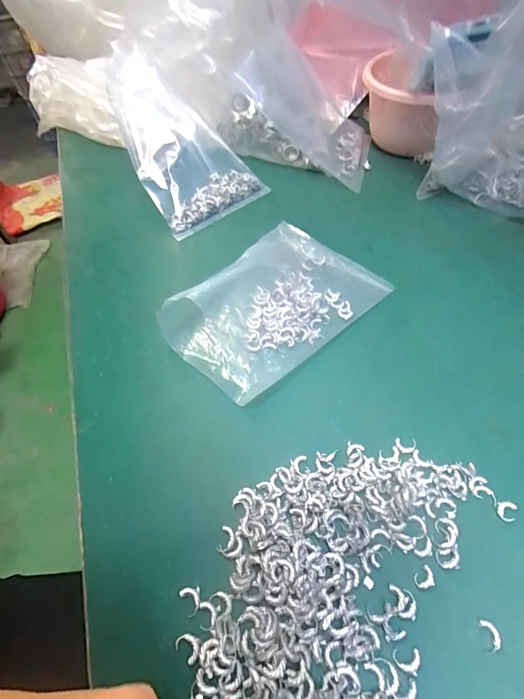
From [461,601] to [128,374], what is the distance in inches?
11.33

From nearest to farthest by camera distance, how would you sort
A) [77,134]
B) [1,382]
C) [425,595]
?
[425,595], [77,134], [1,382]

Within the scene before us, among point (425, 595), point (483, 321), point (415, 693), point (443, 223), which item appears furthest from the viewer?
point (443, 223)

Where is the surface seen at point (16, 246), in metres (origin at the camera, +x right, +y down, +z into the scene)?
(-1.037, -0.436, 1.533)

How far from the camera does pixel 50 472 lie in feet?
3.317

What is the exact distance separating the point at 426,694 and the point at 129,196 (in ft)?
1.752

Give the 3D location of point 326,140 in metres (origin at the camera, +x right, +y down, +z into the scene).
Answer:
(0.088, -0.283, 0.493)

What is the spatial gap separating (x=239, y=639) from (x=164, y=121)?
1.720ft

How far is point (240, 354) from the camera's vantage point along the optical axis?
0.328 meters

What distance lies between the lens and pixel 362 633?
0.209 m

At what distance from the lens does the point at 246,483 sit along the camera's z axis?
10.24 inches

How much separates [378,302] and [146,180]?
29.7cm

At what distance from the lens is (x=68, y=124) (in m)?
0.573

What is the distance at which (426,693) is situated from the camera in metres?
0.196

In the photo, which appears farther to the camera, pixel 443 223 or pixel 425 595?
pixel 443 223

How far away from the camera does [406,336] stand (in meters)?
0.327

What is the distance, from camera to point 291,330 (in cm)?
33.1

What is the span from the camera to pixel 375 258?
390mm

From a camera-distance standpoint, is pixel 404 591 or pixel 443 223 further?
pixel 443 223

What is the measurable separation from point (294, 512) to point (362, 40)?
0.614 metres

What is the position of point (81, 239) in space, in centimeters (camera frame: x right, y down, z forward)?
(-21.6, -13.1, 43.4)

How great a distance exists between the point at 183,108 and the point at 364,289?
1.041 ft

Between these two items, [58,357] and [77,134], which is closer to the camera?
[77,134]
